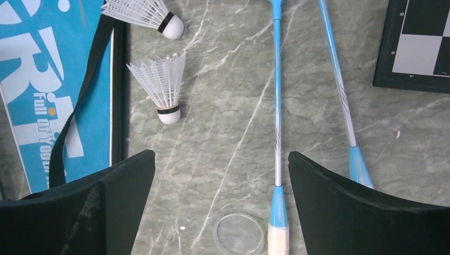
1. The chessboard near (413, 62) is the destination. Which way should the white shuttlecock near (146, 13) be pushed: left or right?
right
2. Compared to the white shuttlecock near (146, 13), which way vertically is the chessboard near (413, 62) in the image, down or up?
down
